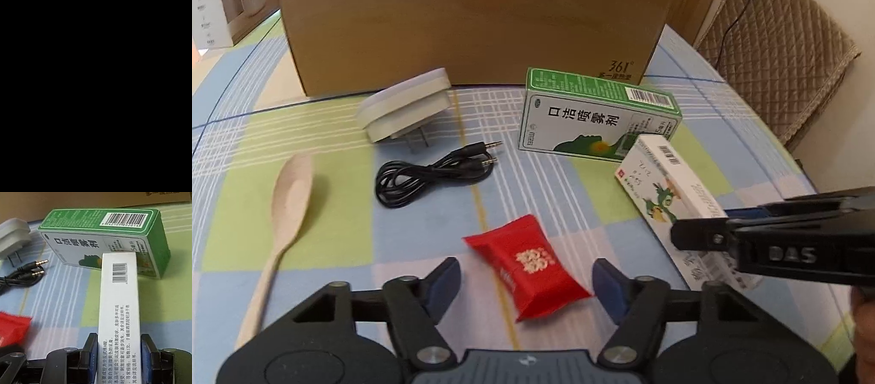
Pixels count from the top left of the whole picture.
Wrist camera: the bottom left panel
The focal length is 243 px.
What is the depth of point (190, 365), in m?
0.08
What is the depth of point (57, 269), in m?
0.26
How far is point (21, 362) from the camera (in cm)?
8.3
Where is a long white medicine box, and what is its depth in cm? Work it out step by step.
Pixel: (119, 316)
Edge pixels: (98, 329), (140, 329)
Apparent span = 140 - 98 = 42 px
Physical span ≈ 2.4 cm
Depth = focal length * physical span / apparent span = 243 * 2.4 / 42 = 13.9 cm
